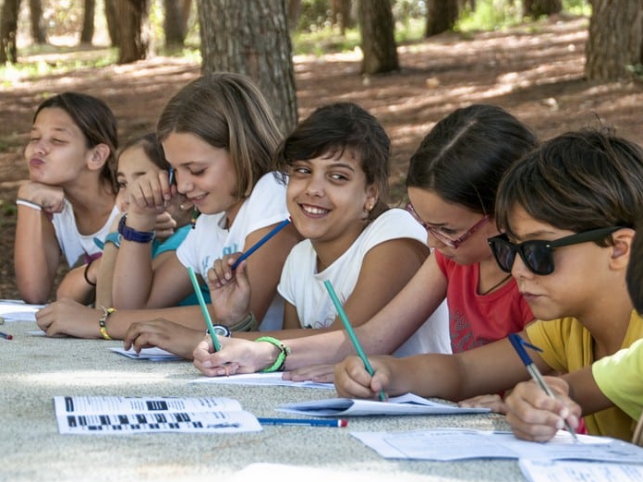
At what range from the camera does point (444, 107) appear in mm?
9316

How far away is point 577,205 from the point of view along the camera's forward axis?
234 centimetres

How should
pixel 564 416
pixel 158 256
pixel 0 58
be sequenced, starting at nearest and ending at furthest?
pixel 564 416 → pixel 158 256 → pixel 0 58

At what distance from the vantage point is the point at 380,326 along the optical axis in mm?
2982

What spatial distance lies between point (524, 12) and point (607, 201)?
14282 millimetres

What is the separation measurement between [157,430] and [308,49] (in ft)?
46.2

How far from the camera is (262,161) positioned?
3790mm

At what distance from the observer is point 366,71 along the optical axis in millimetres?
11835

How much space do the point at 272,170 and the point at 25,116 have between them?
796 centimetres

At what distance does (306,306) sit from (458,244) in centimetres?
77

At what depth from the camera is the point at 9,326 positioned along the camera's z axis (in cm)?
393

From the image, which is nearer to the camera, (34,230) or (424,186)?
(424,186)

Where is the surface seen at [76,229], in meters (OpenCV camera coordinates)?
(-1.13, -0.05, 4.94)

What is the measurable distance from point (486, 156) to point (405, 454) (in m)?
1.23

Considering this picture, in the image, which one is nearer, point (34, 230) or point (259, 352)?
point (259, 352)

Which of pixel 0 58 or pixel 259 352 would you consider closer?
pixel 259 352

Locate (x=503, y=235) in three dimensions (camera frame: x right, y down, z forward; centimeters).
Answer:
(42, -1, 247)

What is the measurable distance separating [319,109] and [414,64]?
9.17 meters

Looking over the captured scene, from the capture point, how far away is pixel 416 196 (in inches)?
114

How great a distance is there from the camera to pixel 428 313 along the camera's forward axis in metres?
3.09

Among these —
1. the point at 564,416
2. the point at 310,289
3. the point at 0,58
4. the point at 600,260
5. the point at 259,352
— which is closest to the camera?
the point at 564,416

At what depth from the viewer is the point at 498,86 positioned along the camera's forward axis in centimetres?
991

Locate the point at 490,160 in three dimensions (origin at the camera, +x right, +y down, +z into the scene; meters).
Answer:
(0.45, -0.22, 2.87)
